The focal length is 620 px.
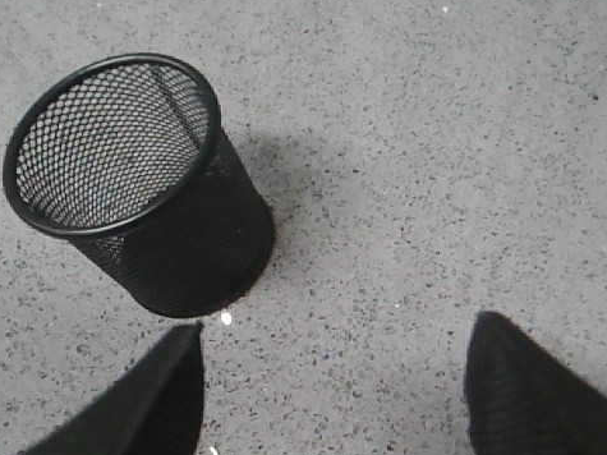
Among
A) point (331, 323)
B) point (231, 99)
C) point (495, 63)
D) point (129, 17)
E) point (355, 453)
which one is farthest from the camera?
point (129, 17)

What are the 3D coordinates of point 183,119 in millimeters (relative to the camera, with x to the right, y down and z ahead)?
(-57, -51, 299)

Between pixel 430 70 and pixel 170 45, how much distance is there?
0.172m

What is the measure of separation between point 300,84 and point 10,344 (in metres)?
0.208

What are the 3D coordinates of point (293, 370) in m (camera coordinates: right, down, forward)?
(-0.004, 0.065, 0.290)

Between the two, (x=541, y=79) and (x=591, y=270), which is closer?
(x=591, y=270)

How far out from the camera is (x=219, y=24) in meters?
0.411

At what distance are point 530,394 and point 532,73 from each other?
0.960 ft

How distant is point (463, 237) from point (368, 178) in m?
0.060

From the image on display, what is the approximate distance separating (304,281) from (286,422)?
0.216 ft

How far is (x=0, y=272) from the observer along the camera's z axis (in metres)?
0.351

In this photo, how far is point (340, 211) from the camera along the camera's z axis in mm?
324

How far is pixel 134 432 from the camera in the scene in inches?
3.21

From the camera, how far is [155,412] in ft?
0.291

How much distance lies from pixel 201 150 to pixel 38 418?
0.159 m

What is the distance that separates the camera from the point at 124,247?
0.243m

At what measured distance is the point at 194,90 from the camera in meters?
0.264

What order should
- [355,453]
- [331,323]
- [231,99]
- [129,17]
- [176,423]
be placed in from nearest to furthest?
[176,423] < [355,453] < [331,323] < [231,99] < [129,17]

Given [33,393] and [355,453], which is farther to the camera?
[33,393]

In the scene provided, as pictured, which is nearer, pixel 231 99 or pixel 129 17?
pixel 231 99

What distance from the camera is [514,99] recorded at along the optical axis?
0.333 meters

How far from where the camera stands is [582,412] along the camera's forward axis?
0.258 feet

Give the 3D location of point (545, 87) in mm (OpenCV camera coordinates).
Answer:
(132, -76, 333)
